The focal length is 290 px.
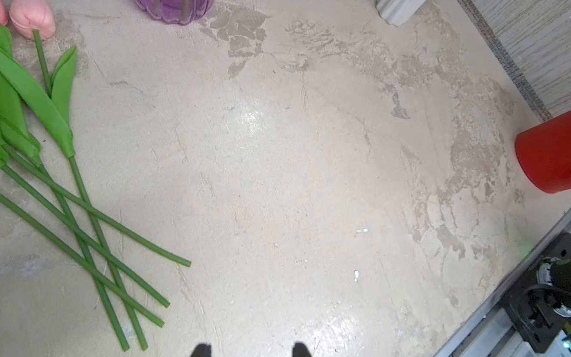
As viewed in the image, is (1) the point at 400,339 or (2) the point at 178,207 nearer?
(2) the point at 178,207

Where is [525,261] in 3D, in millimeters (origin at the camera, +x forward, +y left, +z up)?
(440, -331, -111)

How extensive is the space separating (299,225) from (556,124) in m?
0.445

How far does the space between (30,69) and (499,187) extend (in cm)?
61.3

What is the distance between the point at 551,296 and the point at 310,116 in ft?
1.251

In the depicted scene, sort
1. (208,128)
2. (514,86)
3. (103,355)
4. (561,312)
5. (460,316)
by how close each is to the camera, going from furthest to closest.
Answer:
(514,86) → (561,312) → (460,316) → (208,128) → (103,355)

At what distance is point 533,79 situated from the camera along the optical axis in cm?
64.3

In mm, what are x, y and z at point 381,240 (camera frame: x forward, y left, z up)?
(352, -110, -68)

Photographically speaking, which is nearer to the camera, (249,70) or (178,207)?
(178,207)

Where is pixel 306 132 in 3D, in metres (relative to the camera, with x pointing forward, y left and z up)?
(0.363, -0.023, 0.052)

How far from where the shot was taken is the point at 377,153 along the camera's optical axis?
0.399 meters

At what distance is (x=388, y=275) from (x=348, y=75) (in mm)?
257

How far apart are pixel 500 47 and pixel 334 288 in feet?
2.048

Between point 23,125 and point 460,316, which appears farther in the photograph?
point 460,316

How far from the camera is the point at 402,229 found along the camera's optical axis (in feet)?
1.215

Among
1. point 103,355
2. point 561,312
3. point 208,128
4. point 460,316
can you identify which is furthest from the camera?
point 561,312

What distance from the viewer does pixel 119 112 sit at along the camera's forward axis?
276mm

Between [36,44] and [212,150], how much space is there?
18.3cm

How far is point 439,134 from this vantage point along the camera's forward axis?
465 mm

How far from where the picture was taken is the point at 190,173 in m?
0.284

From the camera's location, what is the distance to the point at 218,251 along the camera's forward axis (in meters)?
0.268

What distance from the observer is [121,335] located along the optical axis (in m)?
0.211

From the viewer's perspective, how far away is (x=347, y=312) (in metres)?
0.301
